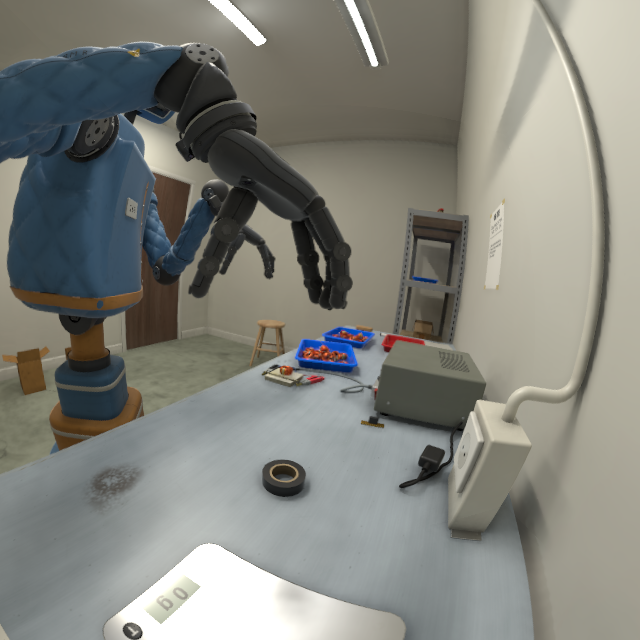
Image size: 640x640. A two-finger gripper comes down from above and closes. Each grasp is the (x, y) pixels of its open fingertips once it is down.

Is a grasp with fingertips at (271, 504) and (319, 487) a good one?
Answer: No

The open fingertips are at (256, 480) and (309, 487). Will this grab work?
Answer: Yes

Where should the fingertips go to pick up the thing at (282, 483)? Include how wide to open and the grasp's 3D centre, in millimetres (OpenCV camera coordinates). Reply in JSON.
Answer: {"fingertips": [[255, 477], [312, 482]], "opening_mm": 82, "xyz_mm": [-52, 230, 345]}

